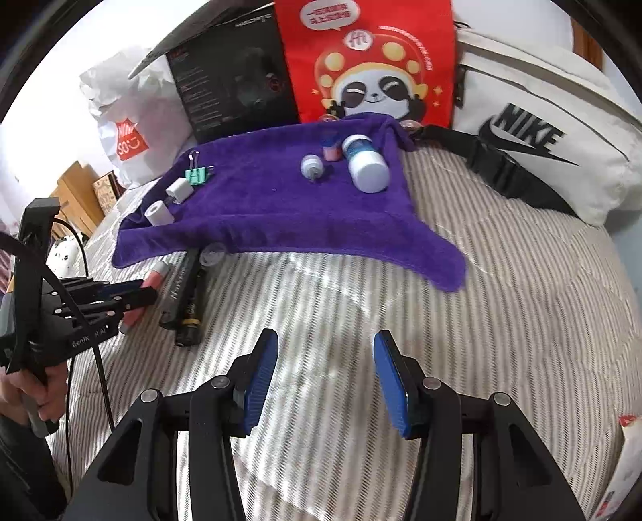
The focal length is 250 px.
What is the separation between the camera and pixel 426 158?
0.905 feet

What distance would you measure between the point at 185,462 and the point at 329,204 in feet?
0.828

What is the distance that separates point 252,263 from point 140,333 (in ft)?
0.441

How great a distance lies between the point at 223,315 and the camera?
18.2 cm

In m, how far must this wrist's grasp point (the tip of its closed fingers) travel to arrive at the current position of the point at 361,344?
0.034

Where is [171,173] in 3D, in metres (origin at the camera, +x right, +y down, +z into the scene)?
(-0.240, -0.152, 0.304)

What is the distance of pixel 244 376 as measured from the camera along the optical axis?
7.5 cm

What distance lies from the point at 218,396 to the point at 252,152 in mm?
351

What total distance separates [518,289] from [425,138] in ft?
0.774

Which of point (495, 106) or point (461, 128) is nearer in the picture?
point (495, 106)

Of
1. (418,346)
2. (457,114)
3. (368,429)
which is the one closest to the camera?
(368,429)

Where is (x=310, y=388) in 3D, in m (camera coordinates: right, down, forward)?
(-0.010, 0.072, 0.141)

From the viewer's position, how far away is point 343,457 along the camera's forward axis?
0.112 m

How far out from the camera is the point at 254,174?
293 mm

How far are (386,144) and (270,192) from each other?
5.62 inches

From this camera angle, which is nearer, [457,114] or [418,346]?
[418,346]

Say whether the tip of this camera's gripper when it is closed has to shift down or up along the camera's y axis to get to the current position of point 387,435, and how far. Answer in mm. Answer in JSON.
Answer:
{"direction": "down", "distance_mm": 57}

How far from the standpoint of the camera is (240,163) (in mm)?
322

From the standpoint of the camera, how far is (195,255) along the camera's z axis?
203 millimetres

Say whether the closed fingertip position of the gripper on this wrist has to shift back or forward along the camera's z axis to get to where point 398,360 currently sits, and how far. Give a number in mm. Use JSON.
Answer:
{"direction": "back", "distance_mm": 42}

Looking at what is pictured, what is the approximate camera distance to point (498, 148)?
233 millimetres

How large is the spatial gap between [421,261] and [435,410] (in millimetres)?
123

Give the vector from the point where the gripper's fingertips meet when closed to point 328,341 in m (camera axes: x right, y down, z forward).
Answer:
(0.000, 0.009, 0.028)

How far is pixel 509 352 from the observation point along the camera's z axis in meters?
0.128

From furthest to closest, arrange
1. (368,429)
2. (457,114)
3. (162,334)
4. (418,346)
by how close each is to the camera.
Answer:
(457,114) > (162,334) > (418,346) > (368,429)

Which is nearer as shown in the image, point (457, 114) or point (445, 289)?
point (445, 289)

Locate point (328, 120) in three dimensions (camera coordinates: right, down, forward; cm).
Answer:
(0.3, -22.2, 31.1)
